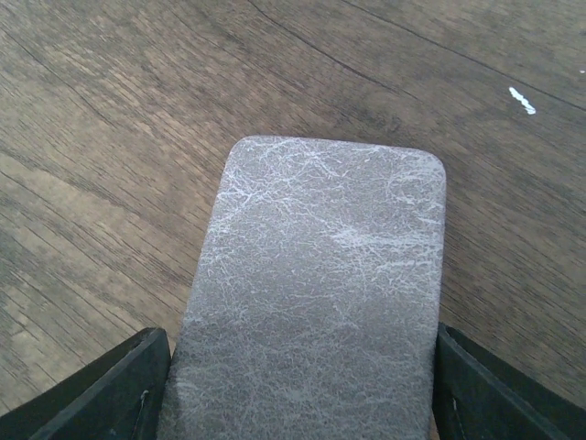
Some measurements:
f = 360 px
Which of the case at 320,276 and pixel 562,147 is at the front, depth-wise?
the case at 320,276

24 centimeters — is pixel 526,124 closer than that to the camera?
yes

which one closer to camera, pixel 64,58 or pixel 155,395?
pixel 155,395

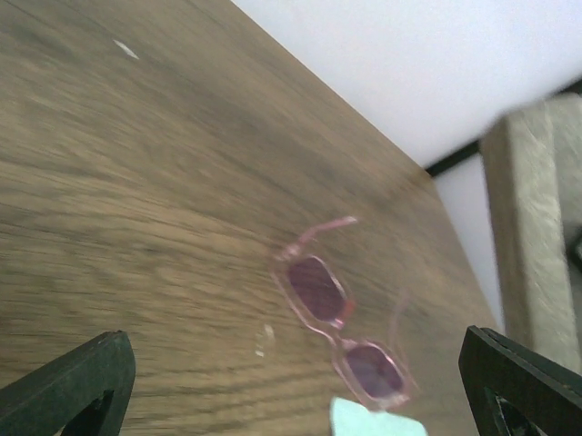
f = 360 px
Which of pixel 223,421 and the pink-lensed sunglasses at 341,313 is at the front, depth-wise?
pixel 223,421

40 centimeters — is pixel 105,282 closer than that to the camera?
yes

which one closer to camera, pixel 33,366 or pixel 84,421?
pixel 84,421

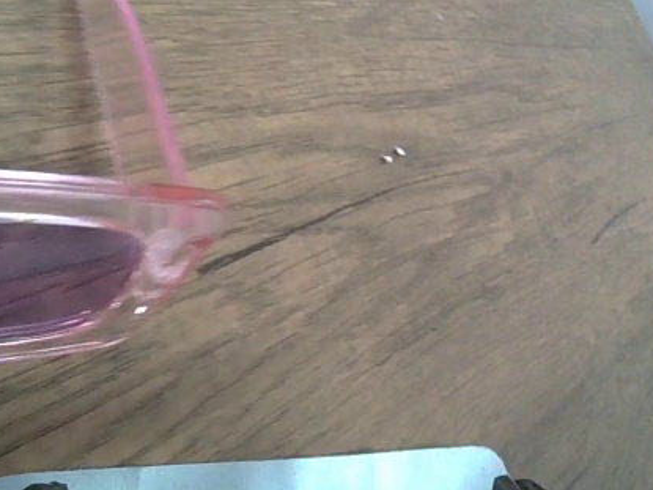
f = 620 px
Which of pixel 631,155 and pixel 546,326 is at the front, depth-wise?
pixel 546,326

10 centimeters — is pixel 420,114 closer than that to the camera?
no

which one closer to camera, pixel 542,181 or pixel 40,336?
pixel 40,336

